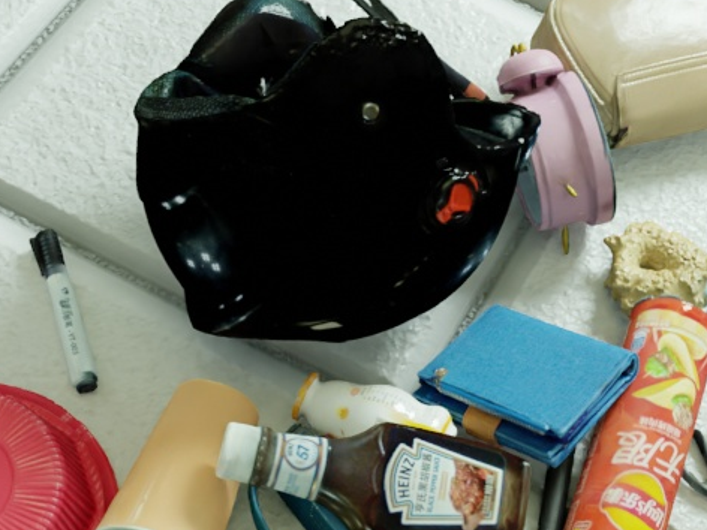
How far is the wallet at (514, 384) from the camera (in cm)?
96.3
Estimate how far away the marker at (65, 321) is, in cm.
96.0
